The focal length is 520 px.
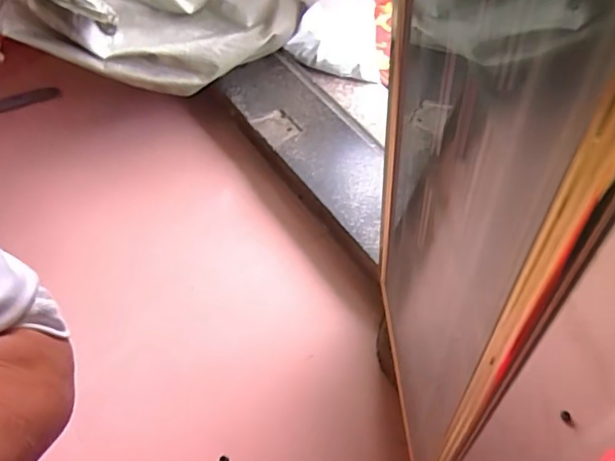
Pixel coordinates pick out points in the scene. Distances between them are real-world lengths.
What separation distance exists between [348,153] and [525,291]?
1017 millimetres

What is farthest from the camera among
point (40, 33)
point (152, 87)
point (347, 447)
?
point (152, 87)

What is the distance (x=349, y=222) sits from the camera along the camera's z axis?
1092mm

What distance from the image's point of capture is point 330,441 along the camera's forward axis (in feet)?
3.07

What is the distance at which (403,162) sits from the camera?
1.22 m

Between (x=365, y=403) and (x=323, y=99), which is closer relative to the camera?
(x=365, y=403)

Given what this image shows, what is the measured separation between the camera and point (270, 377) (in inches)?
40.38

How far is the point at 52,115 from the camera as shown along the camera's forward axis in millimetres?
1634

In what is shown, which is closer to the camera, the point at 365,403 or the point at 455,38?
the point at 365,403

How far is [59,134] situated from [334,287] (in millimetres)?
1004

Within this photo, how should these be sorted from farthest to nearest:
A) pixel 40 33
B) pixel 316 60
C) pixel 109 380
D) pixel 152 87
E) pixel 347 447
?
pixel 316 60, pixel 152 87, pixel 40 33, pixel 109 380, pixel 347 447

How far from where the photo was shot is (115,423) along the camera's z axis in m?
0.97

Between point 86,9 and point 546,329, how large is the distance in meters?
1.15

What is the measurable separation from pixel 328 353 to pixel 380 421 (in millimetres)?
172

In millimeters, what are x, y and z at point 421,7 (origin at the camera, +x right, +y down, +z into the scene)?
(293, -560, 1301)

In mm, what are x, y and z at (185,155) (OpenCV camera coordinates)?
(-314, -196, 1441)

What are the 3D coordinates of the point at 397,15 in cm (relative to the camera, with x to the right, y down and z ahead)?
(25.7, -59.6, 144.3)

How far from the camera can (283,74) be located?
1461mm

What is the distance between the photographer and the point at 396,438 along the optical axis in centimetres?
90.4

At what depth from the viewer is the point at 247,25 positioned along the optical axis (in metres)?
1.37

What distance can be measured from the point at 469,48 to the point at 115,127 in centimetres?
102.5

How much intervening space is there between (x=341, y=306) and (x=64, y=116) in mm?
1057

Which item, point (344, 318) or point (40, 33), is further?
point (40, 33)
